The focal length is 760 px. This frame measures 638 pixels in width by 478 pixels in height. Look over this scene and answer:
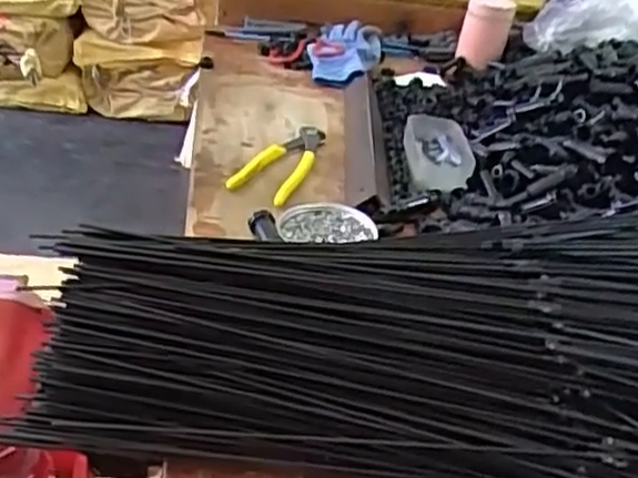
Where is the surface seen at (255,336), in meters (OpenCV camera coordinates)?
(-0.039, 0.060, 0.465)

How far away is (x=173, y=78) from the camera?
2.28 meters

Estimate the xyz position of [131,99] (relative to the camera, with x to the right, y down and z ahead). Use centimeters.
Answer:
(-57.6, -42.9, 232.0)

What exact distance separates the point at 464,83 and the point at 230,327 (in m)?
0.68

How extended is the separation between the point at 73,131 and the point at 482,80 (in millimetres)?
1645

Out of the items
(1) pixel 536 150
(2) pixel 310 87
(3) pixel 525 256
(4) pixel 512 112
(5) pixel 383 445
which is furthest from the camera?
(2) pixel 310 87

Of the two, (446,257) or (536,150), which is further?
(536,150)

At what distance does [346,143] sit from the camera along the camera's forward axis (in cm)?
85.8

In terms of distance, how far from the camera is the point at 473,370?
1.509 feet

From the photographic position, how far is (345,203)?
0.73 metres

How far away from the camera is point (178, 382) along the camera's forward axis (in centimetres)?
45.2

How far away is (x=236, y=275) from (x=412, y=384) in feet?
0.42

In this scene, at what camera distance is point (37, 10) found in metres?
2.12

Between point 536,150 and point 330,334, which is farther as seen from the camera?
point 536,150

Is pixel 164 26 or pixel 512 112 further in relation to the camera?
pixel 164 26

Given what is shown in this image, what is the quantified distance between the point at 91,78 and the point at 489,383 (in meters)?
2.03

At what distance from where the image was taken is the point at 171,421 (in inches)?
18.05

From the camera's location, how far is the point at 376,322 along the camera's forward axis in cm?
47.1

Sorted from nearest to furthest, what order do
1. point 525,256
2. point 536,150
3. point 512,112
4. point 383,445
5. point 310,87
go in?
point 383,445
point 525,256
point 536,150
point 512,112
point 310,87

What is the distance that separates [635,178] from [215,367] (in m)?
0.46

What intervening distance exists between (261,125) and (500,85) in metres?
0.31

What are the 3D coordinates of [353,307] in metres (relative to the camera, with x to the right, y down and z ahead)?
(0.021, 0.043, 0.475)

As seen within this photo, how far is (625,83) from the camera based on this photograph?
0.83 metres
